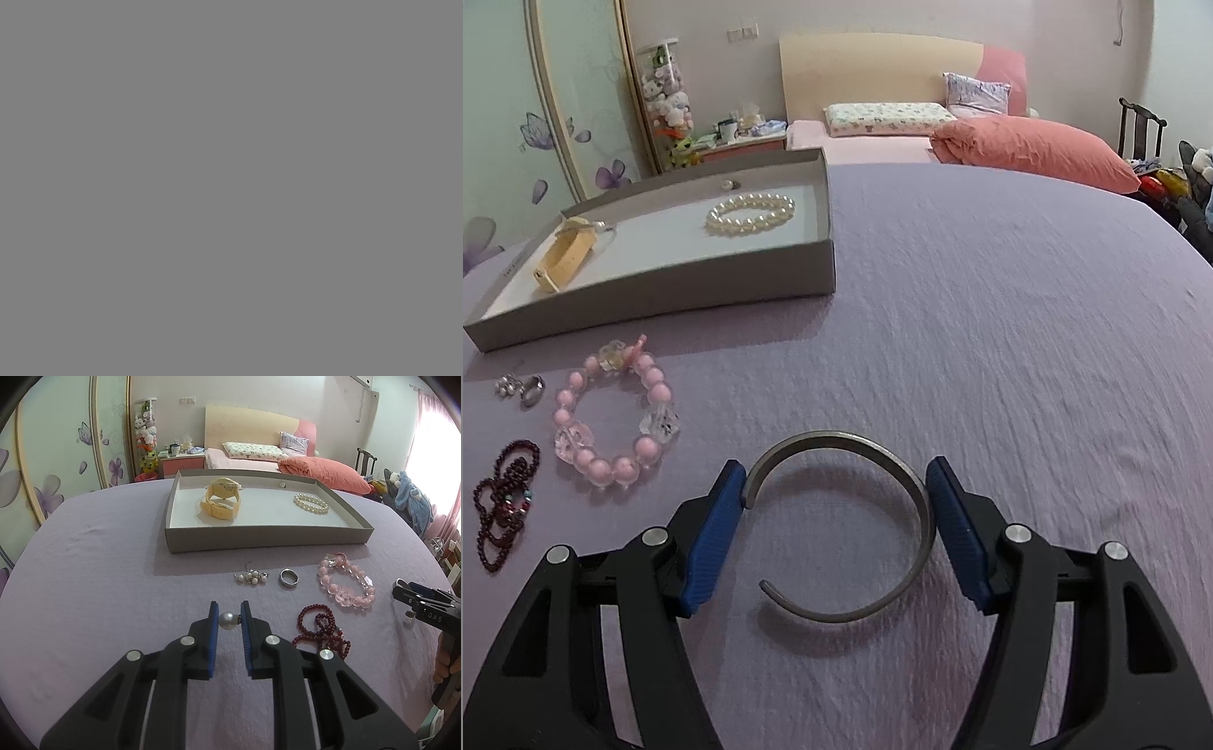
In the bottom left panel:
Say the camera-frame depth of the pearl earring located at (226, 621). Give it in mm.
116 mm
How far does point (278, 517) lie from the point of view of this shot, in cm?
27.4 cm
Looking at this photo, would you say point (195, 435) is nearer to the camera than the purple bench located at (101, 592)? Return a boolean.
false
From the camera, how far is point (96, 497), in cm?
30.8 cm
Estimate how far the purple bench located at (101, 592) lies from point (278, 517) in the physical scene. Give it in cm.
27.1 cm
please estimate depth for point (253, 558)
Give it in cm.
20.5 cm
